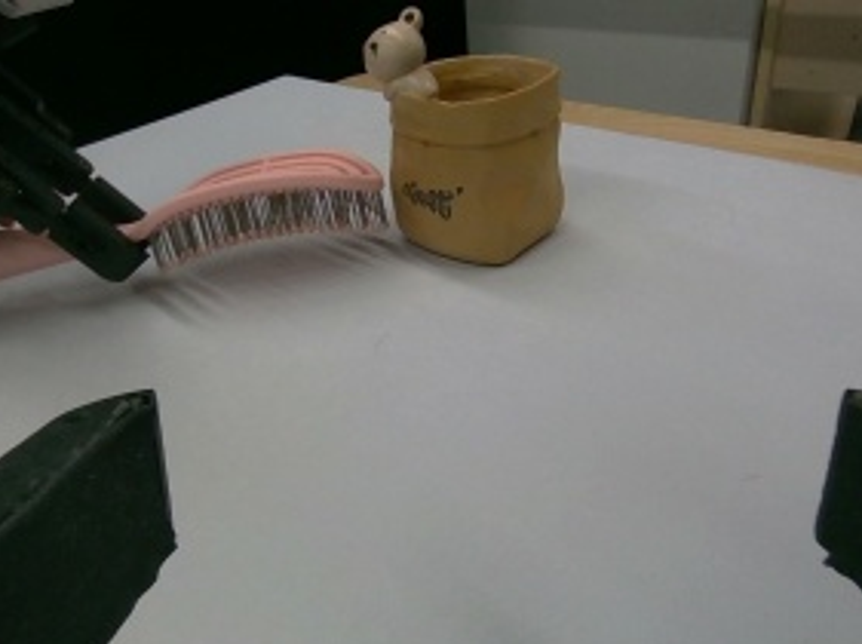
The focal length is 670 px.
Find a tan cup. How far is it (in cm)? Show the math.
Pixel: (473, 182)
Edge pixels: (391, 159), (556, 159)
Size in the image = 556 - 391 = 165 px
Physical size ~ 7.6 cm
Distance from the camera = focal length * physical size / size in the image = 670 * 7.6 / 165 = 30.9 cm
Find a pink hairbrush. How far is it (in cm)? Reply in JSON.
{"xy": [299, 191], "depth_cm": 31.8}
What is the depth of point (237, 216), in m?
0.32
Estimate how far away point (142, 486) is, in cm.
8.2
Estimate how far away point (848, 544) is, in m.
0.09
